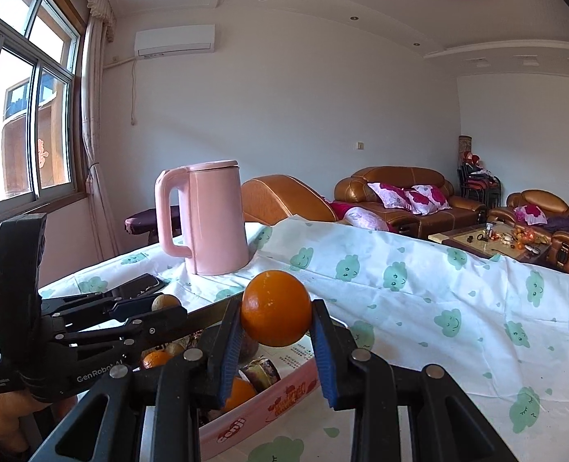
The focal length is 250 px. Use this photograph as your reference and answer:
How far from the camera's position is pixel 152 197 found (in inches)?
85.35

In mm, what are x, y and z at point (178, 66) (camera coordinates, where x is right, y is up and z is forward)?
(-1026, 1644, 1934)

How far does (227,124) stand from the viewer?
2288mm

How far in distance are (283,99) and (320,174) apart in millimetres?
938

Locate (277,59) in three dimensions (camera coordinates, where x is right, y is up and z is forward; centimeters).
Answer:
(-5.1, 187.8, 228.1)

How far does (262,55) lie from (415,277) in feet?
8.916

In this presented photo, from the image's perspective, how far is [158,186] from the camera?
15.41 inches

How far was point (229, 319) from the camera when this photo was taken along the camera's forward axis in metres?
0.095

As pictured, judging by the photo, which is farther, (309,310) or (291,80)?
(291,80)

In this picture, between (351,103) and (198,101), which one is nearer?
(198,101)

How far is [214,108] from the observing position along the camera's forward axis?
7.223ft

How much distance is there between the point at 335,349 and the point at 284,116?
8.880 feet

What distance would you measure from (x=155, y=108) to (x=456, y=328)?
8.539 ft

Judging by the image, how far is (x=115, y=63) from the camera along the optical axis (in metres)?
1.625

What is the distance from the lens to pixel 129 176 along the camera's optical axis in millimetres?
2025

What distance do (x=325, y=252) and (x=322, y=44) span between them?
300.8 centimetres

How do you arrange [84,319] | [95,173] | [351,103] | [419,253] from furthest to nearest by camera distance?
[351,103]
[95,173]
[419,253]
[84,319]

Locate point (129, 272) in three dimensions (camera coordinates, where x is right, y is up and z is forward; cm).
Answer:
(-31.6, -8.2, 43.7)

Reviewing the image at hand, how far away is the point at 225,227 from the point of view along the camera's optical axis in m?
0.468

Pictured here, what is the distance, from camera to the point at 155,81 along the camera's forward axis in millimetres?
1891

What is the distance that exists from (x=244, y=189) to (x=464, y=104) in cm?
450.9

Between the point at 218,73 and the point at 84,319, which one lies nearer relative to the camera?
the point at 84,319

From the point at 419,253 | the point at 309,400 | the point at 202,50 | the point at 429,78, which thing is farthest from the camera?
the point at 429,78
